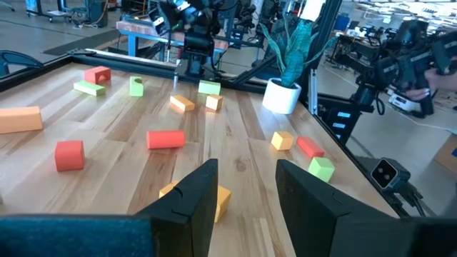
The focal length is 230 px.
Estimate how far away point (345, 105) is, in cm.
81.6
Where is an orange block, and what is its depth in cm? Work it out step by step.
Position in the image: (19, 118)
Opposite edges: (19, 108), (21, 130)
Span in pixels = sqrt((21 - 19)^2 + (130 - 108)^2) = 22 px
Actual span: about 3.6 cm
Depth = focal length * actual span / span in pixels = 230 * 3.6 / 22 = 37.6 cm
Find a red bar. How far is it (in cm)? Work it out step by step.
Position in the image: (162, 139)
Opposite edges: (147, 140), (185, 138)
Span in pixels = sqrt((185 - 147)^2 + (140 - 138)^2) = 38 px
Actual span: about 6.3 cm
Depth = focal length * actual span / span in pixels = 230 * 6.3 / 38 = 38.1 cm
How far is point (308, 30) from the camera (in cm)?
55.2
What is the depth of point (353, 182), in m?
0.428
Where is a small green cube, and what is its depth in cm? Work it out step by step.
Position in the image: (137, 88)
Opposite edges: (136, 76), (136, 96)
Span in pixels = 96 - 76 = 20 px
Actual span: about 5.2 cm
Depth = focal length * actual span / span in pixels = 230 * 5.2 / 20 = 59.8 cm
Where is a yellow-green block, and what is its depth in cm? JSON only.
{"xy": [321, 168], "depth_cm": 39.7}
